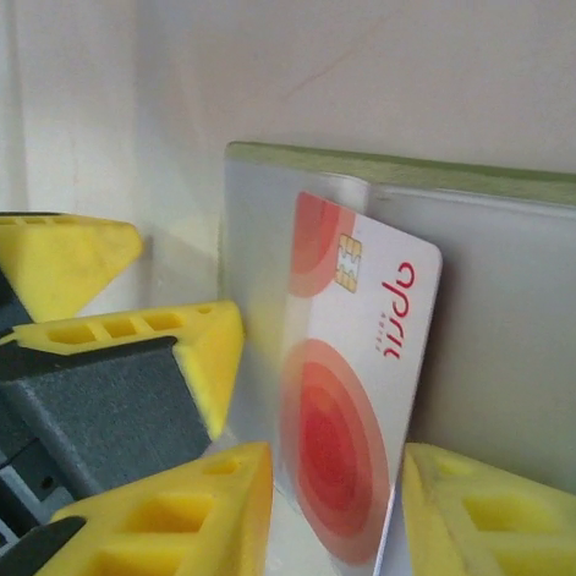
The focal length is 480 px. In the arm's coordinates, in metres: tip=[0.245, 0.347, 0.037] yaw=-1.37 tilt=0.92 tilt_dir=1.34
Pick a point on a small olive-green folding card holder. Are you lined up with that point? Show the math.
Small olive-green folding card holder: at (493, 182)
Where the gripper would land if lowered straight down: (397, 441)
Gap right in the image ≈ 0.015 m
Gap up in the image ≈ 0.055 m
Image right, in the arm's axes = (cos(yaw), sin(yaw)) = (cos(-1.37), sin(-1.37)) = (0.199, -0.980)
Image up, in the arm's axes = (-sin(yaw), cos(yaw)) = (0.980, 0.199)
Move = gap right · image right + gap up · image up = 0.015 · (0.199, -0.980) + 0.055 · (0.980, 0.199) = (0.057, -0.004) m
New position = tip + move = (0.245, 0.347) + (0.057, -0.004) = (0.302, 0.343) m
Distance to move = √(0.057² + (-0.004)²) = 0.057 m
Lined up (within 0.02 m)? 0.057 ≥ 0.02, so no
